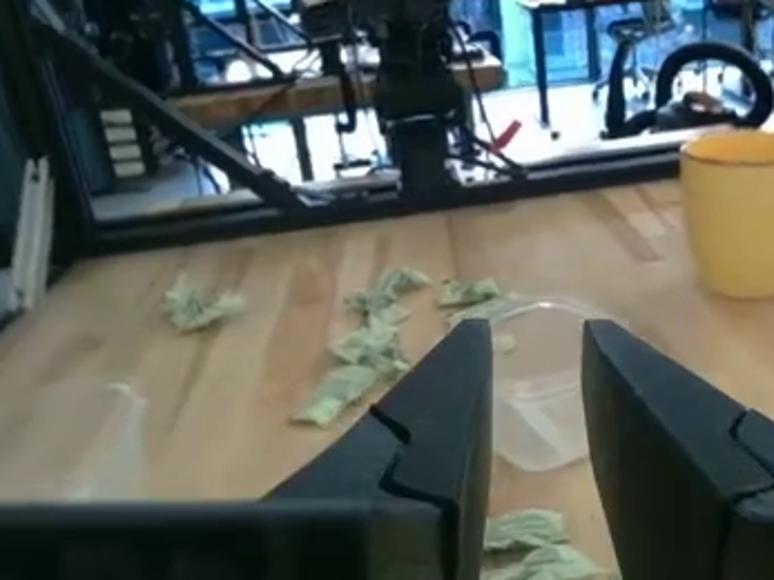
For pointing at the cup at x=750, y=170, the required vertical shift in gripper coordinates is down.
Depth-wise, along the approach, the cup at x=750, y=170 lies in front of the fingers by 34.5 centimeters.
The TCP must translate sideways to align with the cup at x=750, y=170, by 15.8 centimeters to the right.
